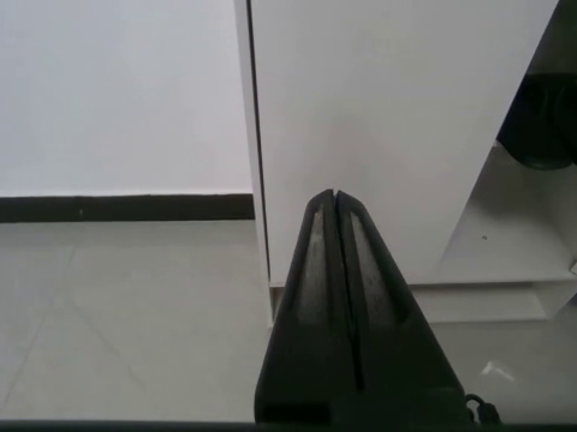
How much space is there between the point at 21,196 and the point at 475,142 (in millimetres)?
888

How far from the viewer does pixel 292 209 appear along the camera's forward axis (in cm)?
48.9

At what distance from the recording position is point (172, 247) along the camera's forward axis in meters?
0.848

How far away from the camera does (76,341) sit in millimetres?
721

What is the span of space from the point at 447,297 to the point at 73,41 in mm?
810

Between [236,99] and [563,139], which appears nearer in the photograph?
[563,139]

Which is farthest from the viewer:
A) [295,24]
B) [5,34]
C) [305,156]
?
[5,34]

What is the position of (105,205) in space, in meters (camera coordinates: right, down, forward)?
(-0.400, -0.022, 0.859)

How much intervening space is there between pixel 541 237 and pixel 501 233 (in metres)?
0.070

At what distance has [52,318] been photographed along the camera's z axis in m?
0.750

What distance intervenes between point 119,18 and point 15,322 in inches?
23.04

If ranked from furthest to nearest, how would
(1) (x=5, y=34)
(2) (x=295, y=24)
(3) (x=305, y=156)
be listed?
(1) (x=5, y=34)
(3) (x=305, y=156)
(2) (x=295, y=24)

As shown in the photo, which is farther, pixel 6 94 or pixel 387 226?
pixel 6 94

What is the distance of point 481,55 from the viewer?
13.95 inches

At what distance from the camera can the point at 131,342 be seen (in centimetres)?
72.0

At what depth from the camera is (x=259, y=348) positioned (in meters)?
0.709

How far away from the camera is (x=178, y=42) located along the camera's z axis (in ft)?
2.088

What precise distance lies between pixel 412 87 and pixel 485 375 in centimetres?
56.8

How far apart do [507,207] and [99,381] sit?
0.802 meters

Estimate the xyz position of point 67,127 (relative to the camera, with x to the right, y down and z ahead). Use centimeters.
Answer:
(-41.5, -16.6, 74.4)

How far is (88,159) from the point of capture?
0.793 m

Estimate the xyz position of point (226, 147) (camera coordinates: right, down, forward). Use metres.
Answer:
(-0.123, -0.136, 0.774)

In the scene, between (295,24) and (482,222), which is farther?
(482,222)
